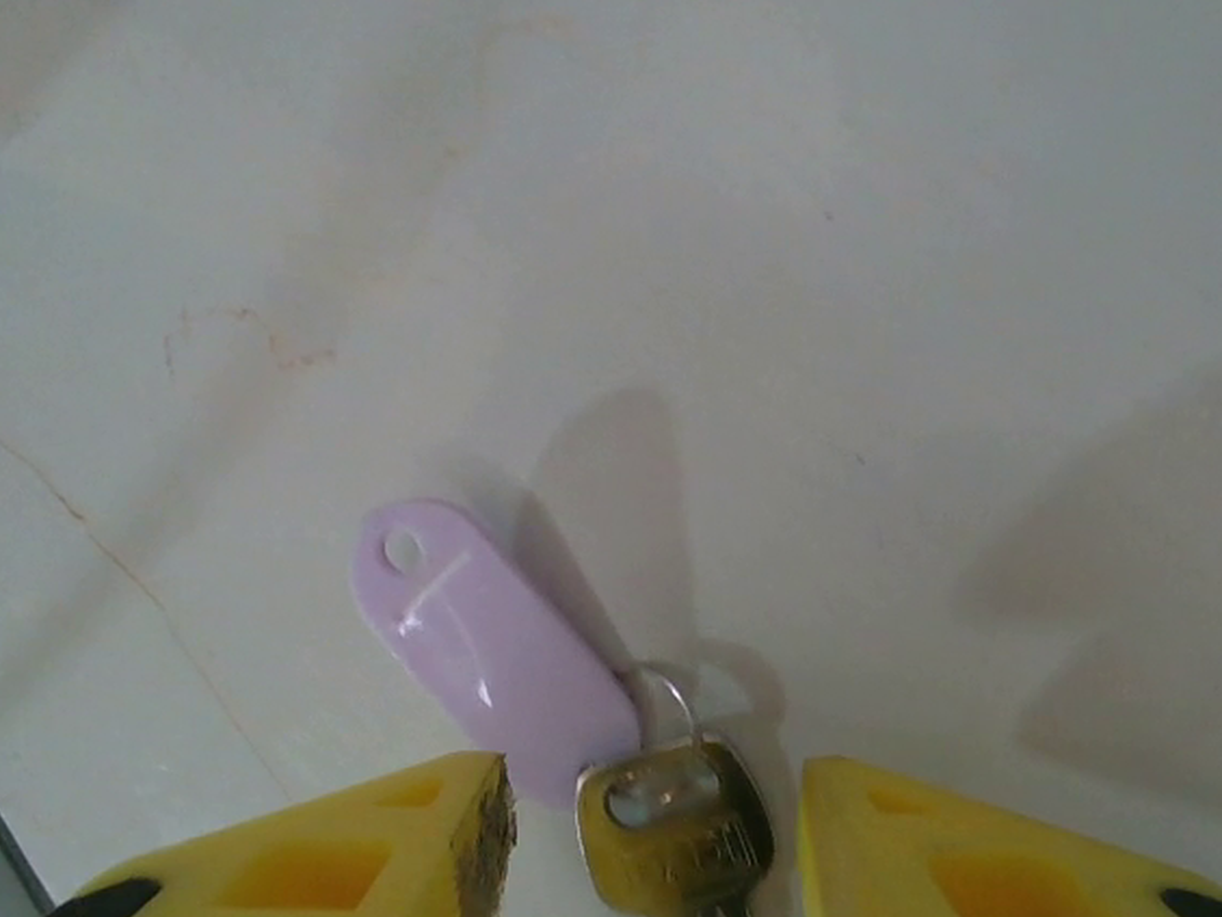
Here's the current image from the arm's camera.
camera-to-lilac key distance (cm) = 12.3
the lilac key measured length (cm) = 5.0
